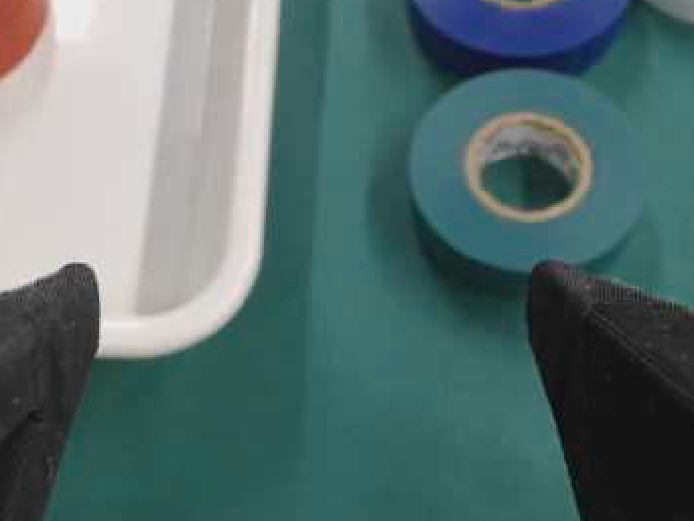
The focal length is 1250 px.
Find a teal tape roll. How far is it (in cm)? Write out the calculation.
Position in the image: (505, 115)
Edge pixels: (416, 208), (636, 137)
Apparent size = sqrt((636 - 416)^2 + (208 - 137)^2) = 231 px
Real size: about 7.1 cm
Depth = focal length * real size / apparent size = 1250 * 7.1 / 231 = 38.4 cm
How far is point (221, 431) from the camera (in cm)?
36.1
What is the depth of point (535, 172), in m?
0.397
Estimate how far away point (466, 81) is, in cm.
41.6
